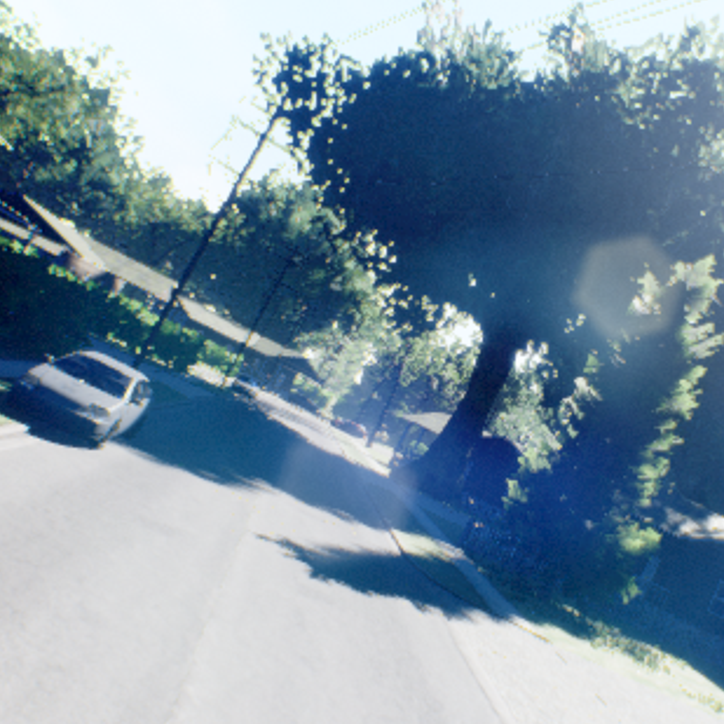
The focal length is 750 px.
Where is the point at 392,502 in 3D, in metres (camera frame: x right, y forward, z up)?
(1.62, 34.19, -6.39)

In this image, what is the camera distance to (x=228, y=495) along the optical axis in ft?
60.3

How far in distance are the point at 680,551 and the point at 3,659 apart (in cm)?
3238

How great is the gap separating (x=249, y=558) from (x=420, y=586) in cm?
581

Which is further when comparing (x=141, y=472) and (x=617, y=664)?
(x=617, y=664)

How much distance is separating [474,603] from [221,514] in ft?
22.3

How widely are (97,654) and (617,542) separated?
21189 millimetres

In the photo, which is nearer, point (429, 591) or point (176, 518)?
point (176, 518)

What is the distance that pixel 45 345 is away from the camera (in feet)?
89.8

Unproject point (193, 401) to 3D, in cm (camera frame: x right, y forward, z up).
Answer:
(-764, 3815, -195)

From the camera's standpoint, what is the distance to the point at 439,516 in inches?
1569

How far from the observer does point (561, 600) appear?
2823cm

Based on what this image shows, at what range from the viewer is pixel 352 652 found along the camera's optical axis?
1075 centimetres

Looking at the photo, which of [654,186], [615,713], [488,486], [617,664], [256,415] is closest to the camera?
[615,713]

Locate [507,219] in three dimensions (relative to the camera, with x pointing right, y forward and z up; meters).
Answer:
(8.98, 44.48, 8.59)

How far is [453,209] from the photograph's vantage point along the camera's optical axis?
45.0 m

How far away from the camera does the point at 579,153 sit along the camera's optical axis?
49110 mm

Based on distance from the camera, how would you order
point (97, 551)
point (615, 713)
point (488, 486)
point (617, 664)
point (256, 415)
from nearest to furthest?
point (97, 551) < point (615, 713) < point (617, 664) < point (256, 415) < point (488, 486)

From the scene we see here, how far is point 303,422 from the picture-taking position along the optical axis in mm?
69670

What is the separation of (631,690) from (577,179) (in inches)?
1257

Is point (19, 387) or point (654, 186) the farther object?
point (654, 186)

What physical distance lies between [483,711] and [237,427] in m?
26.6

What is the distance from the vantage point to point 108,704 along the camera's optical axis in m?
6.72
